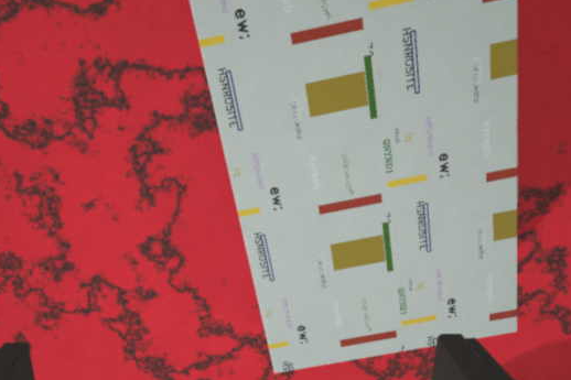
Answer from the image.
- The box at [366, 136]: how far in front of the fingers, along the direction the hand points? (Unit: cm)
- 11.0 cm
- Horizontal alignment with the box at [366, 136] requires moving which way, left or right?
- right
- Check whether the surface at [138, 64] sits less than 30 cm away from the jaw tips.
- yep
